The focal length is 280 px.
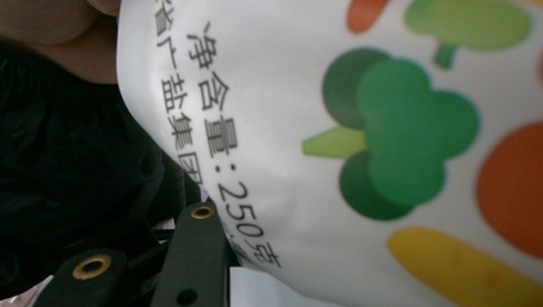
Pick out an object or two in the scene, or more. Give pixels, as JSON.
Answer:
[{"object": "bag", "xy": [357, 128]}]

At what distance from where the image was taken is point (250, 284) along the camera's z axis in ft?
0.64

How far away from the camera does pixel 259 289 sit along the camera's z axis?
7.45 inches

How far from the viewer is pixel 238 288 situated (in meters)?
0.20
